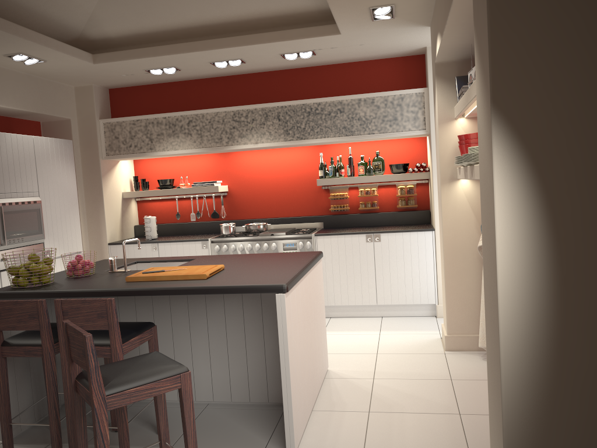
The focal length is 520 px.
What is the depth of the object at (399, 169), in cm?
644.3
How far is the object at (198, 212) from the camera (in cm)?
712.6
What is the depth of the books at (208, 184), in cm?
689.9
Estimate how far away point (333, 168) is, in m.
6.421
